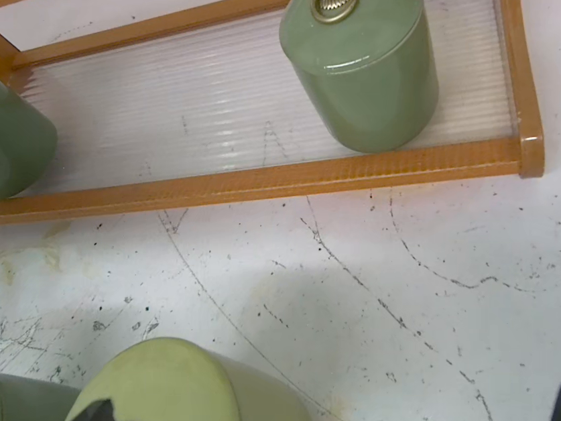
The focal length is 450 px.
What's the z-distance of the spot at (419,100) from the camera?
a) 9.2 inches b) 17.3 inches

a) 9.2 inches

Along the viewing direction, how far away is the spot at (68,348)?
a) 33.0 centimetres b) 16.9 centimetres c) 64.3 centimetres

a) 33.0 centimetres

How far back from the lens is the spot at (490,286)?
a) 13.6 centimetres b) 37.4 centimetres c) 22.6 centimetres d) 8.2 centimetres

c) 22.6 centimetres

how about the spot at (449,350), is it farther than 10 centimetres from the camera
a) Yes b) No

a) Yes

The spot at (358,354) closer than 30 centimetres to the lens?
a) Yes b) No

a) Yes

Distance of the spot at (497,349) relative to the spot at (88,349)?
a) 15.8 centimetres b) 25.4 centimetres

b) 25.4 centimetres

